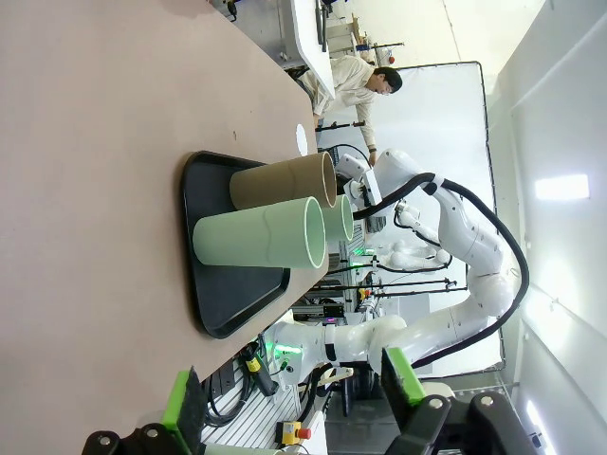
**Is the mint cup at (281, 234) too wide for fingers limited to a 3 centimetres opening?**
Yes

**The tan cup at (306, 175) won't move. To reach it, does the tray at (229, 294) go up or down in the image?**
Up

**Express, in the camera's frame, the shift needed to bring the mint cup at (281, 234) to the location of the tan cup at (306, 175): left/right, up/down, forward/back. Measure in centimeters. Round it.**
Right 3 centimetres, up 8 centimetres, forward 10 centimetres

